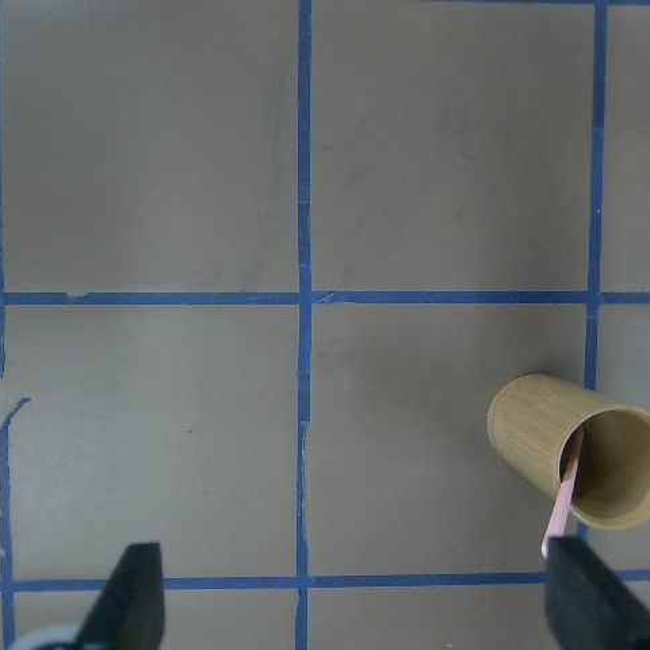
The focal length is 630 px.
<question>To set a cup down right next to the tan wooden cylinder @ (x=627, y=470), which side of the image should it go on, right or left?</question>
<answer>right</answer>
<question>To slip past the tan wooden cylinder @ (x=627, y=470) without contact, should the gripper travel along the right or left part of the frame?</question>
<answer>left</answer>
